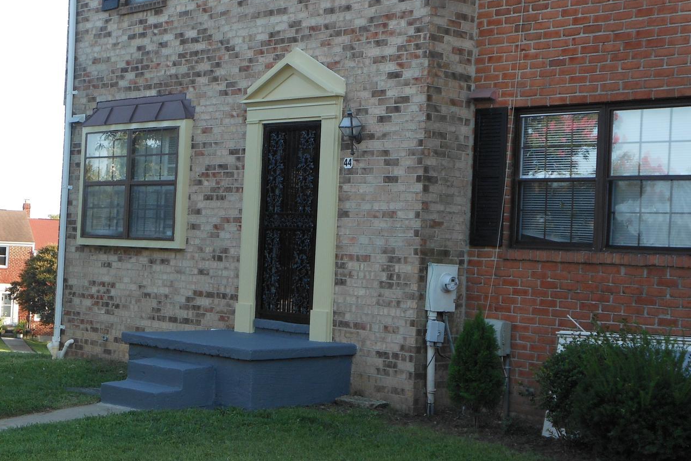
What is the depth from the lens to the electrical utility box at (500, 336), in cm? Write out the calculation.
Opposite edges: (494, 318), (508, 355)
Physical span across the view ≈ 35.4 cm
Span in the image = √((508 − 494)² + (355 − 318)²) = 40 px
Focal length ≈ 1380 px
Depth = focal length × physical span / span in the image = 1380 × 35.4 / 40 = 1221.3 cm
